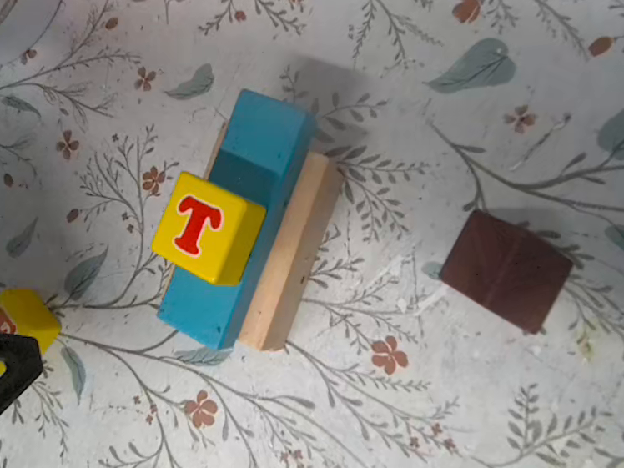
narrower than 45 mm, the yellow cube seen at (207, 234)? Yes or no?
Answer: Yes
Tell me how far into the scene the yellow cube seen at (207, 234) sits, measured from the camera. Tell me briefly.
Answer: Depth: 191 mm.
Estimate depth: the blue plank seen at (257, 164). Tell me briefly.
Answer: The blue plank seen at (257, 164) sits about 210 mm away.
